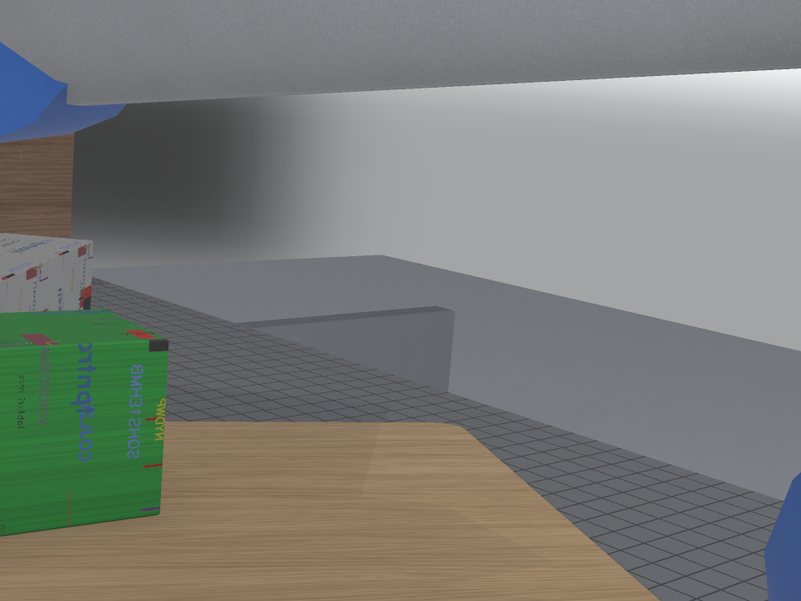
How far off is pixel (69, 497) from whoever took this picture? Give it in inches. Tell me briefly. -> Around 21 inches.
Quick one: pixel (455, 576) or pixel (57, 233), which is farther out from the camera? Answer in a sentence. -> Pixel (57, 233) is further away.
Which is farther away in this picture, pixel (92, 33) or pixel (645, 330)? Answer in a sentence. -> I think pixel (645, 330).
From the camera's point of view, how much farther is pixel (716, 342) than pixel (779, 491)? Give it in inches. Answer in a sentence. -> Depth difference is 75 inches.
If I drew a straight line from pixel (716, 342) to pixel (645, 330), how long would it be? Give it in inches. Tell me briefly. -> About 12 inches, straight-line.
